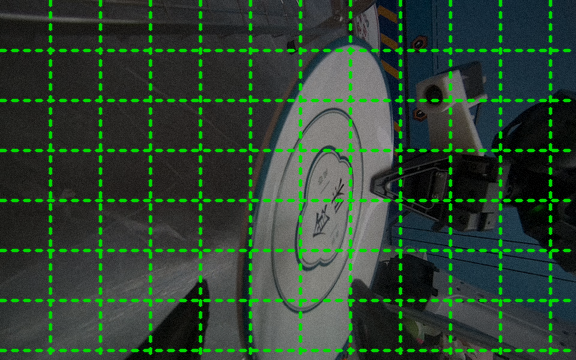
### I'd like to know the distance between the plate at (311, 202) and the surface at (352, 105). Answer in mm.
68

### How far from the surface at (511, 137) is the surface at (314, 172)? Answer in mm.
254

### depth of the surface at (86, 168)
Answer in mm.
135

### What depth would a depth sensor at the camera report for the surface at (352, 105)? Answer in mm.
136

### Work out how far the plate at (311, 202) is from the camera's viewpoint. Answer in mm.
124

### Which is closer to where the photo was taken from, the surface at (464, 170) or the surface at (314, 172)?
surface at (314, 172)

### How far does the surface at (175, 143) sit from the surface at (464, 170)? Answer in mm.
275

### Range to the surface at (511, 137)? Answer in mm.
220

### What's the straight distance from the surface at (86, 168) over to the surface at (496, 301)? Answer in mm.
564

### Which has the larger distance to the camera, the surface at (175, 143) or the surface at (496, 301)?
surface at (496, 301)

